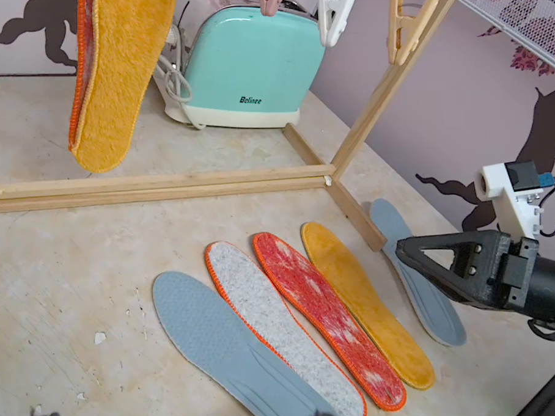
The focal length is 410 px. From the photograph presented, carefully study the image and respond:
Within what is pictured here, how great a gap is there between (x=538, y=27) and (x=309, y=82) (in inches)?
13.90

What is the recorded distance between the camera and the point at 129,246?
46.2cm

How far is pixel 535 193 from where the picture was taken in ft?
1.59

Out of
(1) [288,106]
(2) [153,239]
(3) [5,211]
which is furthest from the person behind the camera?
(1) [288,106]

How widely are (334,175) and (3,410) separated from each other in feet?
1.86

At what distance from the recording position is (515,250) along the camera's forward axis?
1.478 feet

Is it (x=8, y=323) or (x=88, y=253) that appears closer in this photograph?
(x=8, y=323)

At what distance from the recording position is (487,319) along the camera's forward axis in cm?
67.9

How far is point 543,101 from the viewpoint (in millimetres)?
795

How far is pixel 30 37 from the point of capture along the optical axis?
0.59 meters

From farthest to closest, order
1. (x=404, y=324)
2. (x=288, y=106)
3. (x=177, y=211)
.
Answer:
(x=288, y=106), (x=404, y=324), (x=177, y=211)

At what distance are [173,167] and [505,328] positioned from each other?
0.52 metres

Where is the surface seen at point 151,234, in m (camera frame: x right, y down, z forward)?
(-0.158, 0.031, 0.492)

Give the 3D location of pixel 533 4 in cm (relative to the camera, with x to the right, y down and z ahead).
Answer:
(38.8, -30.3, 76.9)

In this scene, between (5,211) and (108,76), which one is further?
(5,211)

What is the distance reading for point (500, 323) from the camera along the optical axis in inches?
27.06

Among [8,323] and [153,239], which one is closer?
[8,323]

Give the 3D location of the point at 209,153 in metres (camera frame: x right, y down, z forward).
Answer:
(-0.113, -0.084, 0.662)

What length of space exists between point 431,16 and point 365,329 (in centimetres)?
37.2

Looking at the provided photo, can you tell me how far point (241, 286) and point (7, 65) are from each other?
0.51 m

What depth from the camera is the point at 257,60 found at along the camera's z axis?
67.3cm

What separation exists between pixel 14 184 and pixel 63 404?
0.746ft

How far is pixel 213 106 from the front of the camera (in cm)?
68.1
